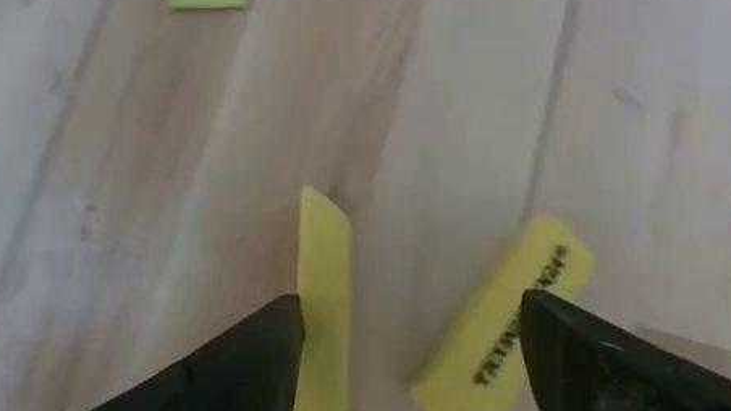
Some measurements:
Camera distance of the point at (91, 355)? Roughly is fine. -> Around 0.12 m
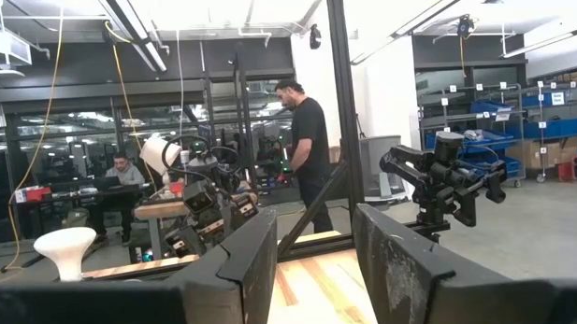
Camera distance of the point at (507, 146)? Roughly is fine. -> Around 4.84 m
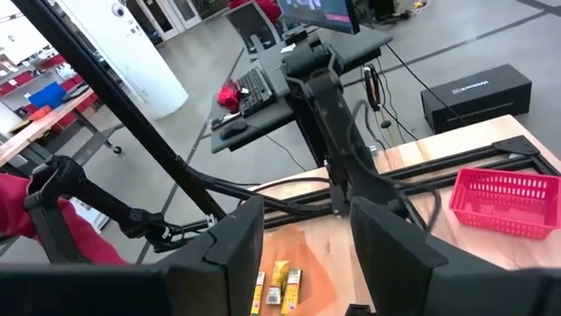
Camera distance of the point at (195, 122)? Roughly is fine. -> Around 3.65 m
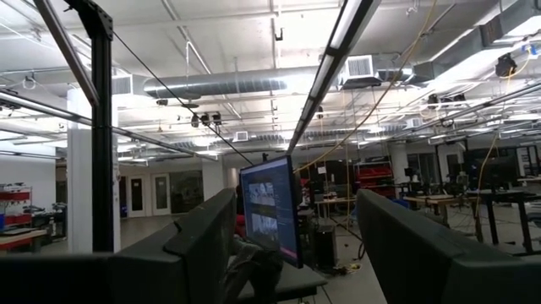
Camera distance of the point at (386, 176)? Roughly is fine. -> Around 5.41 m
